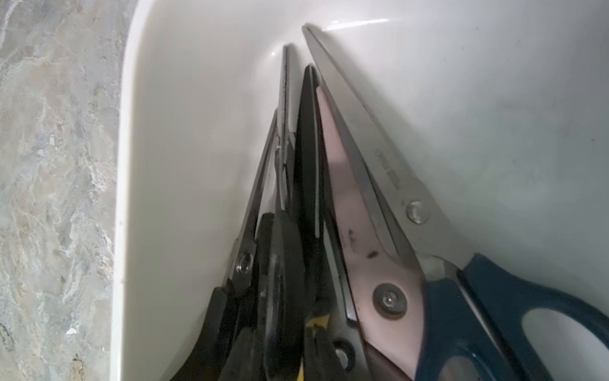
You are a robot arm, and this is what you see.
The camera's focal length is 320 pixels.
Which is closest to the camera between the point at 89,302 and the point at 292,84? Answer in a sentence. Of the point at 89,302 and the point at 292,84, nearest the camera position is the point at 292,84.
How much more depth does the point at 249,319 have than the point at 497,47 in cm? Answer in a sentence. Seen from the camera, the point at 249,319 lies further off than the point at 497,47 by about 2.2 cm.
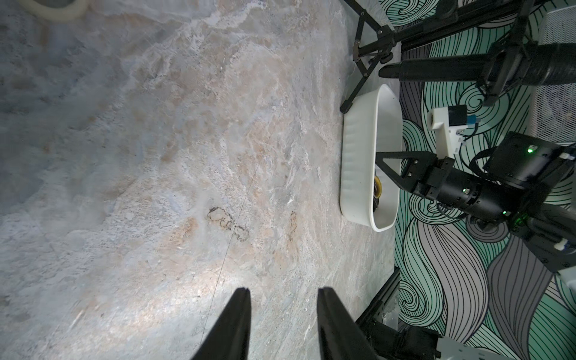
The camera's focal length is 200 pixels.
Which is closest to the camera between the point at 62,127 and the point at 219,322? Answer in a sentence. Of the point at 62,127 and the point at 219,322, nearest the camera position is the point at 219,322.
How much more depth does the point at 393,339 have than the point at 336,259 in cm? Answer in a sentence. Seen from the camera, the point at 393,339 lies further off than the point at 336,259 by about 7.9 cm.
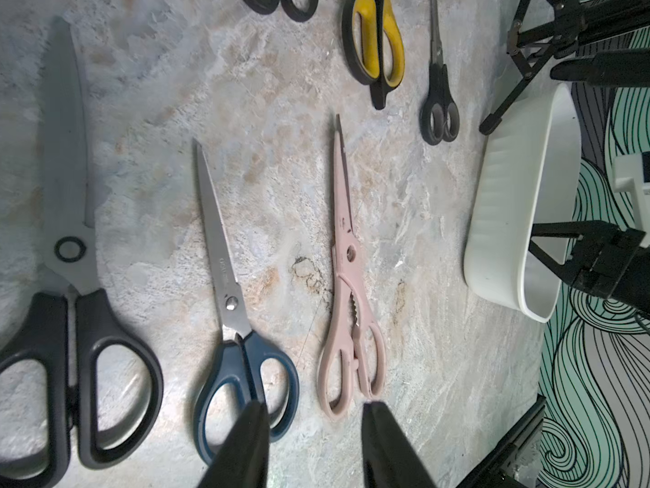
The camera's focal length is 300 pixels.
Which is closest to the camera between the point at 409,56 and the point at 462,478? Answer in a sentence. Of the point at 409,56 and the point at 462,478, nearest the camera position is the point at 409,56.
How much more depth does the point at 565,159 have than the point at 267,21 in cm? Answer in a sentence. Seen from the camera, the point at 565,159 lies further off than the point at 267,21 by about 25.1 cm.
